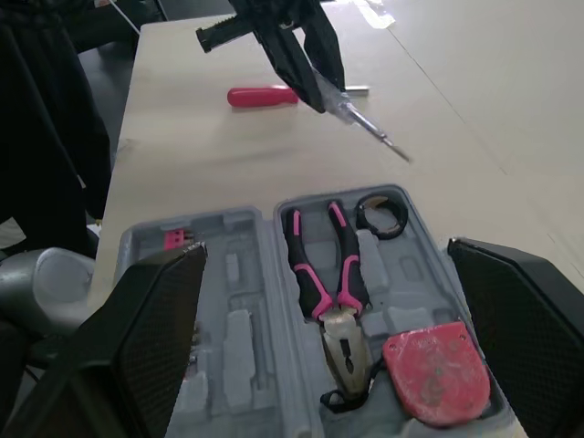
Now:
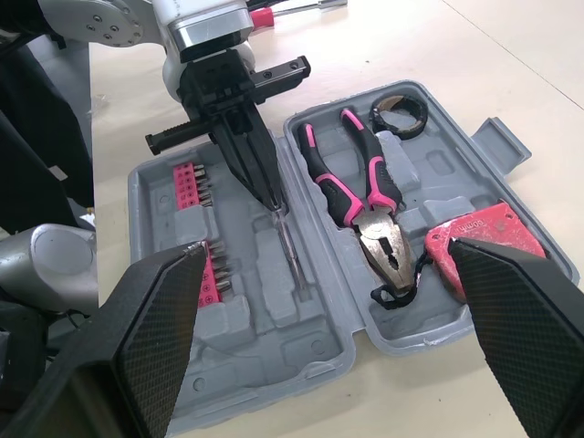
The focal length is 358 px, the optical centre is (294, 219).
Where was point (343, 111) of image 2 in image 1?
[331, 204]
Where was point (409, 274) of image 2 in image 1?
[362, 379]
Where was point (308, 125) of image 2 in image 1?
[297, 211]
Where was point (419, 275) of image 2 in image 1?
[372, 380]
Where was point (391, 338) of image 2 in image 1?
out of view
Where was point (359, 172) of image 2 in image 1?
[336, 265]
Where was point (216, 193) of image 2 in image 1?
hidden
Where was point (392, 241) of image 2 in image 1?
[352, 344]
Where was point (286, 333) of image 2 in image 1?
[238, 420]
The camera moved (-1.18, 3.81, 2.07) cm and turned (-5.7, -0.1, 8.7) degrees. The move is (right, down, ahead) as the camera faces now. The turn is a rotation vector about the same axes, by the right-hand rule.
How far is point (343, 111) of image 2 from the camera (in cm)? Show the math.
Match in image 1: (331, 204)
Lens distortion: small
With the camera's turn undone = (331, 204) rotated by (5.7, 0.1, -8.7) degrees = (327, 163)
Parallax in y = 163 - 111 = 52 px
Pixels from centre = 163 - 219 = -56 px
Depth = (focal length * move down - pixels from centre * move ahead) / parallax = (358 * 3.81 - (-56) * 2.07) / 52 = (1363.98 - (-115.92)) / 52 = 1479.9 / 52 = 28.5 cm
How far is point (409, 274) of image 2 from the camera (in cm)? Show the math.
Match in image 1: (362, 379)
Lens distortion: small
With the camera's turn undone = (362, 379) rotated by (5.7, 0.1, -8.7) degrees = (380, 327)
Parallax in y = 327 - 274 = 53 px
Pixels from centre = 327 - 219 = 108 px
Depth = (focal length * move down - pixels from centre * move ahead) / parallax = (358 * 3.81 - 108 * 2.07) / 53 = (1363.98 - 223.56) / 53 = 1140.42 / 53 = 21.5 cm
